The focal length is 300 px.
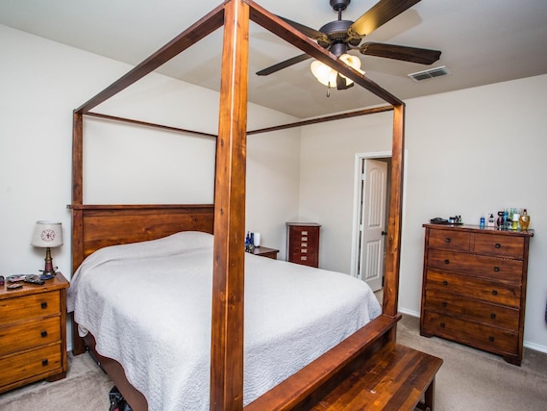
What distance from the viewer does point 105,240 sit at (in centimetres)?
277

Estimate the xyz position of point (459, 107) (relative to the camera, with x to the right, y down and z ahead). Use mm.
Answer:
(2138, -1130, 3536)

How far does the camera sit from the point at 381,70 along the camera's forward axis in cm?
303

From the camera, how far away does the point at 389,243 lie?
217 centimetres

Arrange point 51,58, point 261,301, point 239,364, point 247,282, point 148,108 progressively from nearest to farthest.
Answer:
point 239,364, point 261,301, point 247,282, point 51,58, point 148,108

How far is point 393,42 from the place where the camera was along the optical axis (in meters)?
2.45

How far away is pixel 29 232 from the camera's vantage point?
8.09 ft

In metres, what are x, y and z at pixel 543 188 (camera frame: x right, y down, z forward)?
(2.66, -0.17, 3.04)

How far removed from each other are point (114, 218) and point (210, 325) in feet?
6.17

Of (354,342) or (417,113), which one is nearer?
(354,342)

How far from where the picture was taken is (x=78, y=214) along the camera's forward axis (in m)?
2.57

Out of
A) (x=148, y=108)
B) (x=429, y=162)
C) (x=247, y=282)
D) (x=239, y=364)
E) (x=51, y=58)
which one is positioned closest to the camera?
(x=239, y=364)

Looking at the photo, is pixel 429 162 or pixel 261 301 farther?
pixel 429 162

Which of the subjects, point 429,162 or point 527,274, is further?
point 429,162

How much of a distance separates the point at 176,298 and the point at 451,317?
2.83 meters

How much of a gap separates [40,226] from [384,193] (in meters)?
4.47

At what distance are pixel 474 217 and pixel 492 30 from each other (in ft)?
6.43

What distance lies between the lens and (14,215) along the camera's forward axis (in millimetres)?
2396

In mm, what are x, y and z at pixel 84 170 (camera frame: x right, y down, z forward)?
(-1725, -315, 2741)

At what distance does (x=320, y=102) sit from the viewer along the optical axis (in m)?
4.16

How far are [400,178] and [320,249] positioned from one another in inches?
112

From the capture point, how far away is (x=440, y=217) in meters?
3.66

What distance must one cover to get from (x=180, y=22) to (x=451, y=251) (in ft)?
10.6
